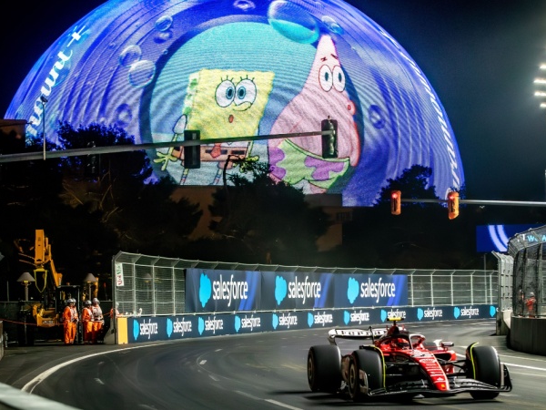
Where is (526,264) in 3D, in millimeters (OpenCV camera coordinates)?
(6687, 1573, 27620)

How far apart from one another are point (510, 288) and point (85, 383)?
85.6ft

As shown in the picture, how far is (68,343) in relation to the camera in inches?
1358

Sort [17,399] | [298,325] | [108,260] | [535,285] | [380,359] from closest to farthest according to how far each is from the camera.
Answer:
[17,399]
[380,359]
[535,285]
[298,325]
[108,260]

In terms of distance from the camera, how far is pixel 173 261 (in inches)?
1533

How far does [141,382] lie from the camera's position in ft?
59.4

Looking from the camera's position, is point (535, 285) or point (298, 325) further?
point (298, 325)

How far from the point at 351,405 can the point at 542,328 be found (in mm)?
13353

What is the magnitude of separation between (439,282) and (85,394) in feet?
141

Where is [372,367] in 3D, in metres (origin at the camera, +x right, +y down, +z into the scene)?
(1.28, 2.08, 13.48)

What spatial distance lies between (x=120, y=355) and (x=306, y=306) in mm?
22899

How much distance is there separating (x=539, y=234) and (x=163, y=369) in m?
10.4

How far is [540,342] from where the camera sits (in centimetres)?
2570

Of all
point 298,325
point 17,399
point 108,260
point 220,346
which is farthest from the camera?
point 108,260

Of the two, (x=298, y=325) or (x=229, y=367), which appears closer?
(x=229, y=367)

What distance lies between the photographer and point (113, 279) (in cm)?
3461

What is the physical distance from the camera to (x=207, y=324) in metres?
40.9

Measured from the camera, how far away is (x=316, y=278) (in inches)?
1962

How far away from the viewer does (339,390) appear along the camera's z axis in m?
14.9

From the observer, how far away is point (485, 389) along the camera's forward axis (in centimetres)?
1336

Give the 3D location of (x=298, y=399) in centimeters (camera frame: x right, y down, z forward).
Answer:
(36, 267, 1443)

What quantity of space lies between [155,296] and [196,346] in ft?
20.2

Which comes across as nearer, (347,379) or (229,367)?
(347,379)
